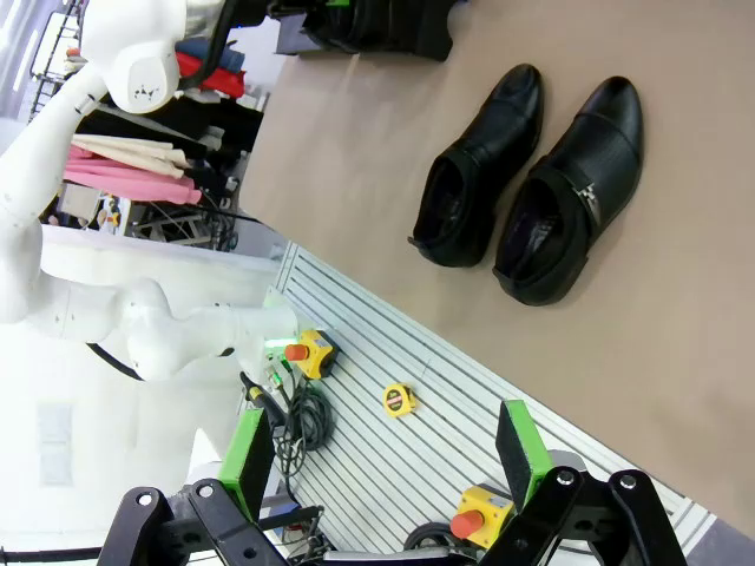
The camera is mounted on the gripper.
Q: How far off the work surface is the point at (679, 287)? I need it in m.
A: 0.000 metres
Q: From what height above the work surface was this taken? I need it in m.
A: 0.464 metres
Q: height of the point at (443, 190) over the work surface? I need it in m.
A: 0.079 metres
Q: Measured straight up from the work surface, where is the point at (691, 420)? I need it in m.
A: 0.000 metres
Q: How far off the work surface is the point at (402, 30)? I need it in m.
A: 0.085 metres
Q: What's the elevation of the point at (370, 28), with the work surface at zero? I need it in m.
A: 0.130 metres
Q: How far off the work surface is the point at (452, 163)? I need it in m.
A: 0.095 metres
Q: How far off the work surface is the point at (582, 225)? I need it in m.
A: 0.070 metres
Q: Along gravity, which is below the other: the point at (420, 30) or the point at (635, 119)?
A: The point at (635, 119)
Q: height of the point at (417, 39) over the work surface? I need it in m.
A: 0.065 metres
